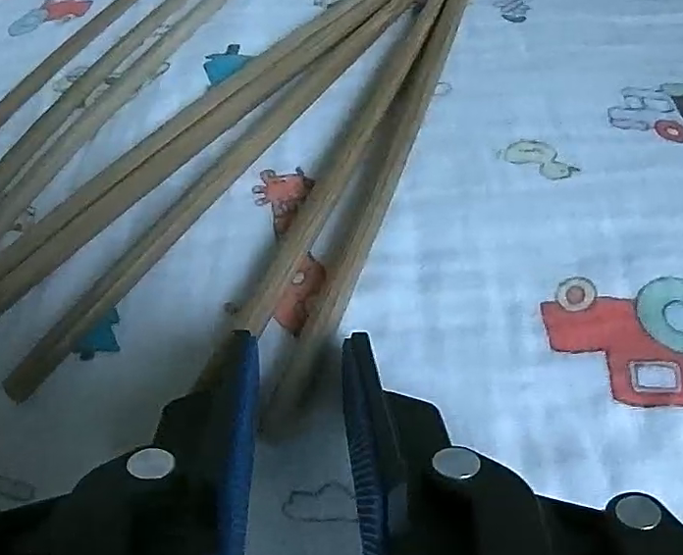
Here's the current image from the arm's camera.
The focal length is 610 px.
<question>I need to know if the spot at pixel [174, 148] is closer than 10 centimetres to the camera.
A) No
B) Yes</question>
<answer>A</answer>
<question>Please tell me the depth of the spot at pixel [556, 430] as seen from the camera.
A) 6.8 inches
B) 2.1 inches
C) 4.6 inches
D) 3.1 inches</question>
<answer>C</answer>
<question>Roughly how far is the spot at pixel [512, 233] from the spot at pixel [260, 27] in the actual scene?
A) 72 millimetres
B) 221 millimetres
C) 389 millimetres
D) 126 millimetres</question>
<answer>D</answer>
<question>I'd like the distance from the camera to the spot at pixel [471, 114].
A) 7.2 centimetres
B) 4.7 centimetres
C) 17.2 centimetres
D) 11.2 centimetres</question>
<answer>C</answer>
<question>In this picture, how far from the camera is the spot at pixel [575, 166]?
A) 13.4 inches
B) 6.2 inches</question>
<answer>B</answer>
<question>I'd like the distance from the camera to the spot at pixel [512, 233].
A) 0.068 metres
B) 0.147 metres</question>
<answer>B</answer>
